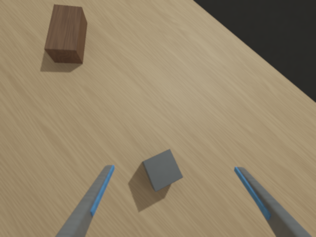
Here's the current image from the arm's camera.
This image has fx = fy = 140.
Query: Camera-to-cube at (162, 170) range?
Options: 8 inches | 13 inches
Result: 8 inches
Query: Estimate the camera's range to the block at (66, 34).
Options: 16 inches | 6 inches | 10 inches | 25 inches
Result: 10 inches
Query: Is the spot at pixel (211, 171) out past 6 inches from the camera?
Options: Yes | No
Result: Yes
